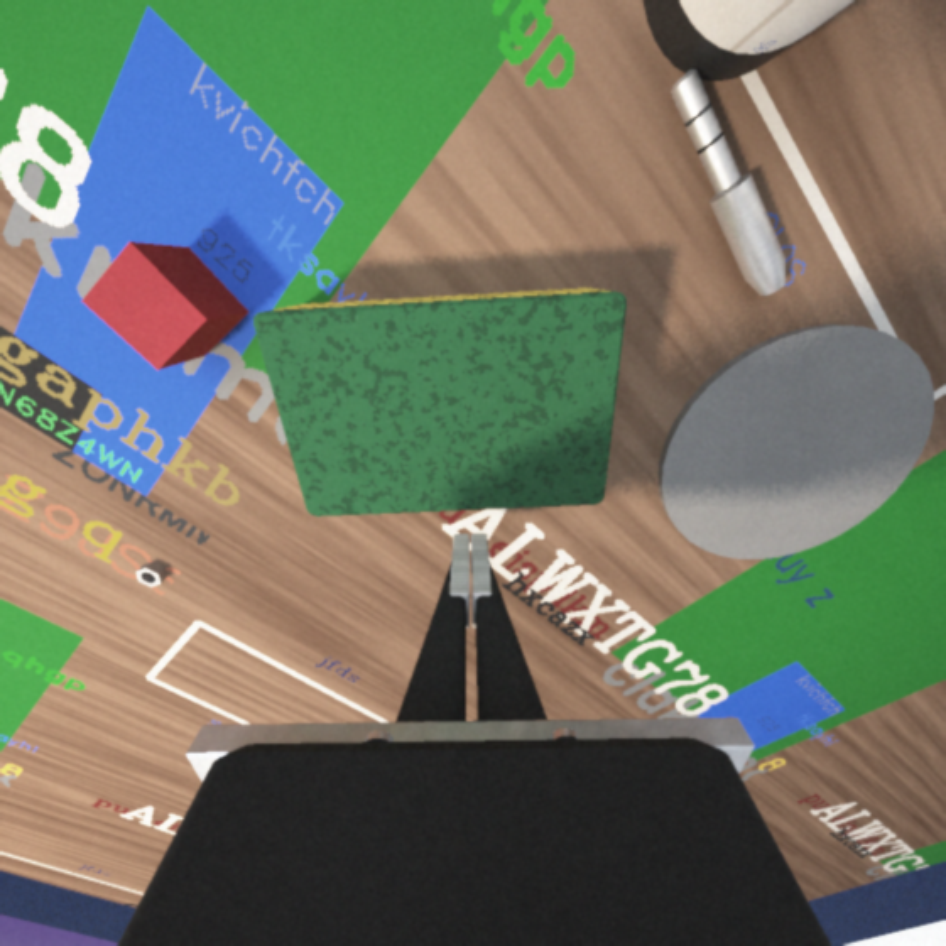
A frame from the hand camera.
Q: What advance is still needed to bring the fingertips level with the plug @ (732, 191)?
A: 15 millimeters.
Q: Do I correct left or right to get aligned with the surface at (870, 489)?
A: Right.
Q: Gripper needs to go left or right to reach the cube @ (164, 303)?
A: Left.
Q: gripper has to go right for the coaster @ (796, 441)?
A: Yes.
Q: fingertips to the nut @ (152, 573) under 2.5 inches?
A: No.
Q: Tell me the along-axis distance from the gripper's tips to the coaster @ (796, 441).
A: 20 millimeters.
